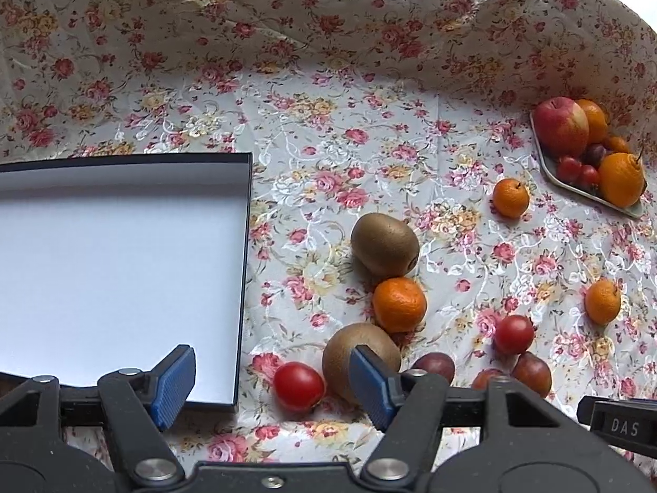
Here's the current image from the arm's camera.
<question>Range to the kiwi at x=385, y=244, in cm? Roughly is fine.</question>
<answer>30 centimeters</answer>
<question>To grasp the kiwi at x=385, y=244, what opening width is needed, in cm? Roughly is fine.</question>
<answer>6 centimeters</answer>
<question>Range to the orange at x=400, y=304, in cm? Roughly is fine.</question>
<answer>28 centimeters</answer>
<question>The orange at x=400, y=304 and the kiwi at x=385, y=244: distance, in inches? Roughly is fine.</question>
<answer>2 inches</answer>
